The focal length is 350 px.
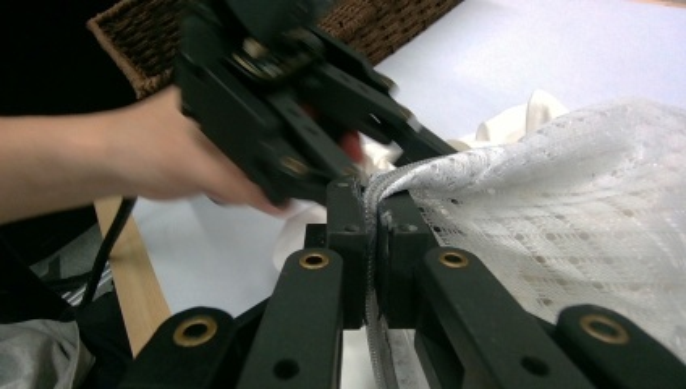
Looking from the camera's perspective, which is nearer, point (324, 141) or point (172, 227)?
point (324, 141)

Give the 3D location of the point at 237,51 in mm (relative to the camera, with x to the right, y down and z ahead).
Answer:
(-42, -57, 139)

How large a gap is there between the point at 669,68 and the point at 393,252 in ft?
1.075

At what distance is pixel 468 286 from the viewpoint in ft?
0.207

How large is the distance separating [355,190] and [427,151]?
9.0 centimetres

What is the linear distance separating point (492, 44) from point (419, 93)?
94 millimetres

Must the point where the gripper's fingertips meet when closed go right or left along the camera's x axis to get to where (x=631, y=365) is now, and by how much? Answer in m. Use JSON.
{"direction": "right", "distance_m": 0.032}

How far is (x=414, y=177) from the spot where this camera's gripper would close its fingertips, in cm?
1.8

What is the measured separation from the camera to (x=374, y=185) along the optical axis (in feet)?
0.325

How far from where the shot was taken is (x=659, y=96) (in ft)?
0.847

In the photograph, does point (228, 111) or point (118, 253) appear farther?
point (118, 253)

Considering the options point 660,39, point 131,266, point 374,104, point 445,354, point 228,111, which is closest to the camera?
point 445,354

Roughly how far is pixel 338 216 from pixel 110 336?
1.138 feet

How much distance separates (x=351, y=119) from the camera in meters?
0.177

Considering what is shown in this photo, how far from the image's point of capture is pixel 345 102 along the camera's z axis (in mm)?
172

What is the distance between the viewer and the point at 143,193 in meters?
0.199

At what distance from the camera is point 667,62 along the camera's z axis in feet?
0.900

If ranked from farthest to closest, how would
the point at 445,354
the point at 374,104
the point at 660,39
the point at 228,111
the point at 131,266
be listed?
the point at 131,266 > the point at 660,39 > the point at 374,104 > the point at 228,111 > the point at 445,354

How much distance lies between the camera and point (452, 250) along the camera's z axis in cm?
7.4

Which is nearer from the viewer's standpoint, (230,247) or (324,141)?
(324,141)

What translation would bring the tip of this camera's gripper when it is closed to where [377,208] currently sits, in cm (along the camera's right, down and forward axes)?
(0.1, -0.3, -2.0)

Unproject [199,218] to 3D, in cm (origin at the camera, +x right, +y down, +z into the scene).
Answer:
(-14.0, 2.3, 34.4)

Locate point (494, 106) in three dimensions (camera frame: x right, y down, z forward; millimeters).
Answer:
(133, -77, 306)

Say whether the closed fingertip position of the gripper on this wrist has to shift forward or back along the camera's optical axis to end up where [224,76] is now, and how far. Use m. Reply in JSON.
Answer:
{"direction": "forward", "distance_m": 0.020}

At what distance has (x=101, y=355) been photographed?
31.7 centimetres

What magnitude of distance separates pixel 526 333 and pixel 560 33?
37.9 cm

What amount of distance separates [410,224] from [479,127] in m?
0.227
